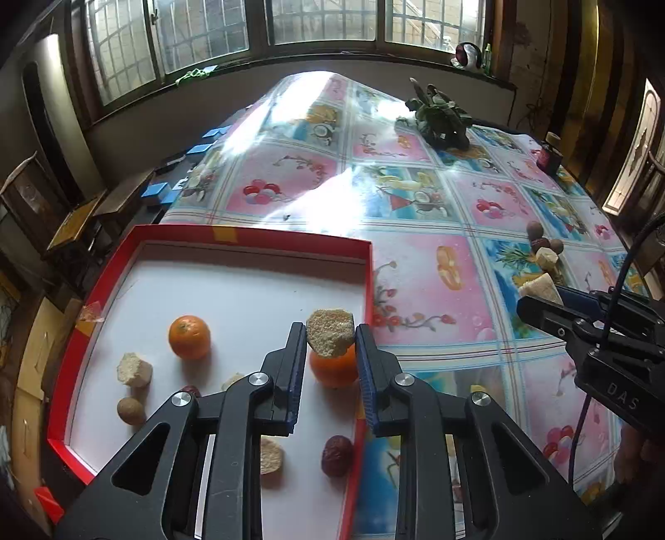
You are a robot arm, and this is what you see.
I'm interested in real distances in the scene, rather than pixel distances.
The Euclidean distance from the point at (308, 438) to the point at (299, 185) measures 279 millimeters.
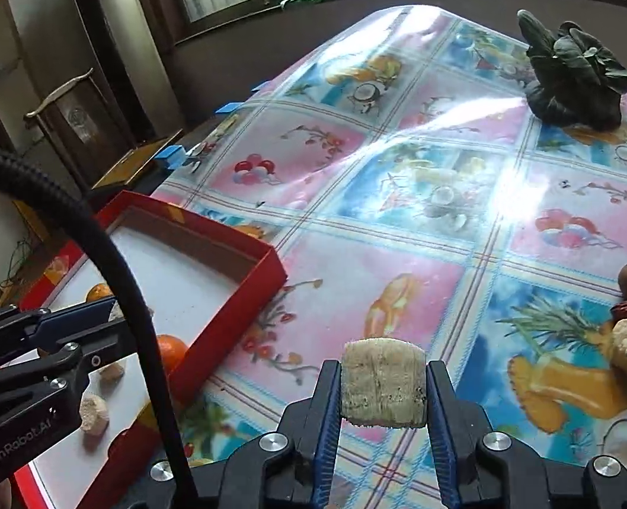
The Euclidean distance from the point at (110, 501) to the point at (121, 388) measures 83 millimeters.
